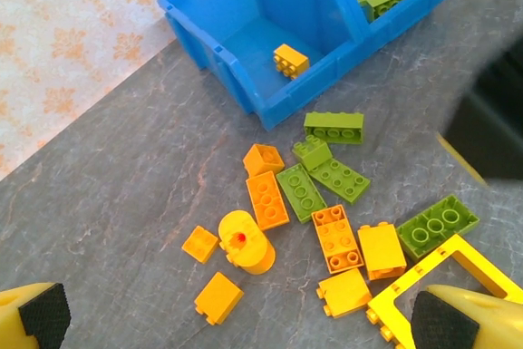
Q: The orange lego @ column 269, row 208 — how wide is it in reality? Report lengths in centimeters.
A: 3.3 centimeters, roughly.
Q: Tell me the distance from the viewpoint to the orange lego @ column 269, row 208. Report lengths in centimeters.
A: It's roughly 37.6 centimeters from the lens.
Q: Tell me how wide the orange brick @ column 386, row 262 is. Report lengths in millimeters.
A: Roughly 31 millimeters.
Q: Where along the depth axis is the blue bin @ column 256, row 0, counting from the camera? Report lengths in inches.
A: The depth is 22.1 inches.
